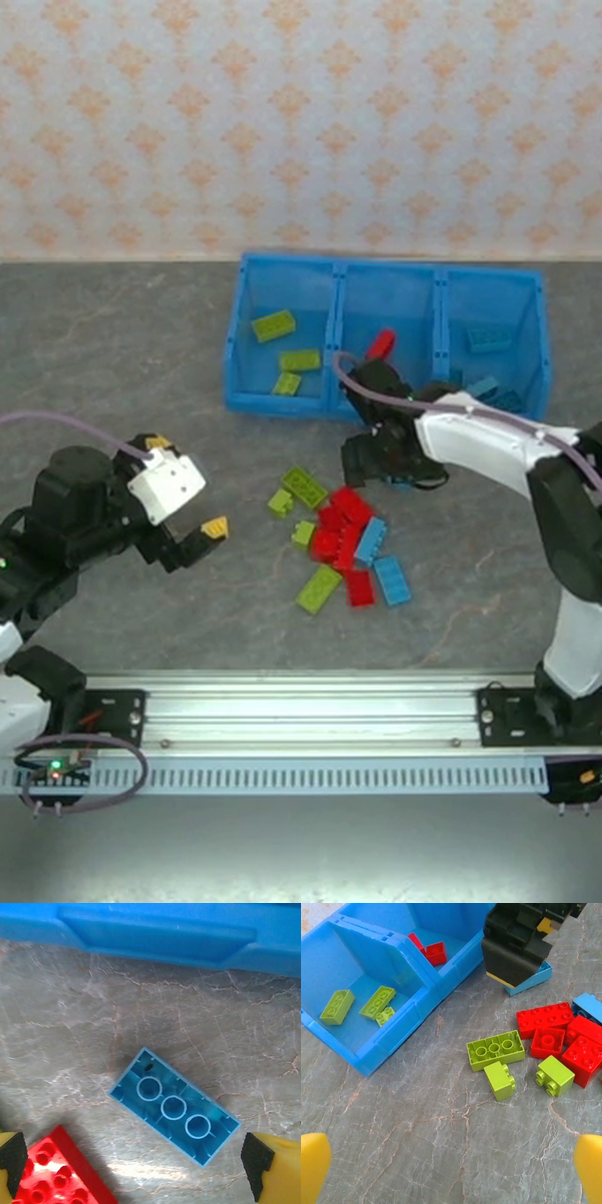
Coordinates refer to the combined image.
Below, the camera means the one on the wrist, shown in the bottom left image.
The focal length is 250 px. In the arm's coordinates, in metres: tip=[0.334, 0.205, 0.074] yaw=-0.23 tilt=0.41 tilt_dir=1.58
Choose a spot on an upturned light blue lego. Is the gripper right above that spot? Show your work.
Upturned light blue lego: pixel (175, 1112)
Going straight down, the gripper lands at: (141, 1112)
Offset right in the picture ≈ 0.018 m
Offset up in the picture ≈ 0.000 m
Picture right, in the arm's axes = (cos(yaw), sin(yaw)) = (cos(-0.23), sin(-0.23)) = (0.974, -0.228)
Picture up, in the arm's axes = (-sin(yaw), cos(yaw)) = (0.228, 0.974)
Move = offset right × picture right + offset up × picture up = 0.018 × (0.974, -0.228) + 0.000 × (0.228, 0.974) = (0.018, -0.004) m
New position = tip + move = (0.334, 0.205) + (0.018, -0.004) = (0.352, 0.201) m
Distance to move = √(0.018² + (-0.004)²) = 0.018 m
Lined up (within 0.02 m)? 0.018 < 0.02, so yes
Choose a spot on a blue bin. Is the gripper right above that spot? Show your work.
Blue bin: pixel (155, 935)
Going straight down, the gripper lands at: (141, 1112)
Offset right in the picture ≈ 0.009 m
Offset up in the picture ≈ 0.081 m
Picture right, in the arm's axes = (cos(yaw), sin(yaw)) = (cos(-0.23), sin(-0.23)) = (0.974, -0.228)
Picture up, in the arm's axes = (-sin(yaw), cos(yaw)) = (0.228, 0.974)
Move = offset right × picture right + offset up × picture up = 0.009 × (0.974, -0.228) + 0.081 × (0.228, 0.974) = (0.027, 0.077) m
New position = tip + move = (0.334, 0.205) + (0.027, 0.077) = (0.361, 0.282) m
Distance to move = √(0.027² + 0.077²) = 0.082 m
Lined up (within 0.02 m)? 0.082 ≥ 0.02, so no
